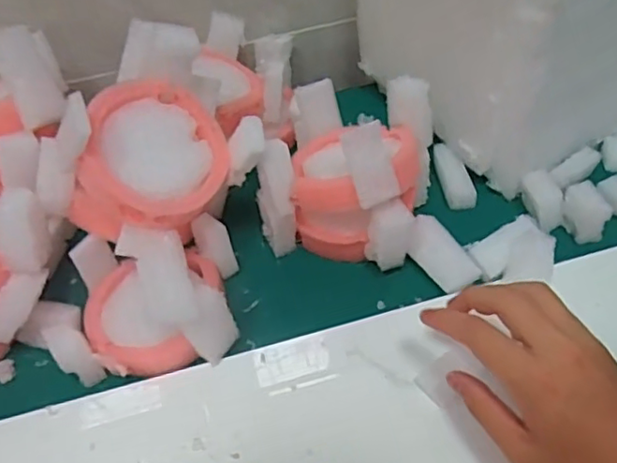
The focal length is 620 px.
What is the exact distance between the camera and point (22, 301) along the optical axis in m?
0.45

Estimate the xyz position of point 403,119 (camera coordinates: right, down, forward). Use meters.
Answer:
(0.076, -0.089, 0.491)

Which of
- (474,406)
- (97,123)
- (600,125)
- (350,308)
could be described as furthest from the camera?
(600,125)

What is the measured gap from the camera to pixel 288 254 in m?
0.52

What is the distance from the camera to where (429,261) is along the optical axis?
483 mm

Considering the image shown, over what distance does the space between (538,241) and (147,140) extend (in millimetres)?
298

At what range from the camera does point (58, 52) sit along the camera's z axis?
561mm

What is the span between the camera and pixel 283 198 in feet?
1.50

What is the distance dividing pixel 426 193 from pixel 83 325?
293 mm

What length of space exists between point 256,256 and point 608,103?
13.36 inches

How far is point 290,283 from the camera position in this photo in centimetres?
50.1

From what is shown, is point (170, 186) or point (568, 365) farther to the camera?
point (170, 186)

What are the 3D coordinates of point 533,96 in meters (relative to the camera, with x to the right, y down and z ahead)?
(0.170, -0.102, 0.459)

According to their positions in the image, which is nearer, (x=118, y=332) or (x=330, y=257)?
(x=118, y=332)

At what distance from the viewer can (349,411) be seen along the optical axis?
41.8 centimetres

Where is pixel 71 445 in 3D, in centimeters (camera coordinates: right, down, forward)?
(-15.7, 14.2, 42.1)

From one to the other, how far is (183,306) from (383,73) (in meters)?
0.33

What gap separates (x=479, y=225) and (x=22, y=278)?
1.186 ft

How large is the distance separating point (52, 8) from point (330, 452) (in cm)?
43.4

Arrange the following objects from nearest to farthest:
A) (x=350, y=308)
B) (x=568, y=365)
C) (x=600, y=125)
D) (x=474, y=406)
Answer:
(x=568, y=365)
(x=474, y=406)
(x=350, y=308)
(x=600, y=125)

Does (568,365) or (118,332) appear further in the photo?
(118,332)

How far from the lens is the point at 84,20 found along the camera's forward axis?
0.56 m

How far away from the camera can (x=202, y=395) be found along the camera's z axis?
43.6 cm
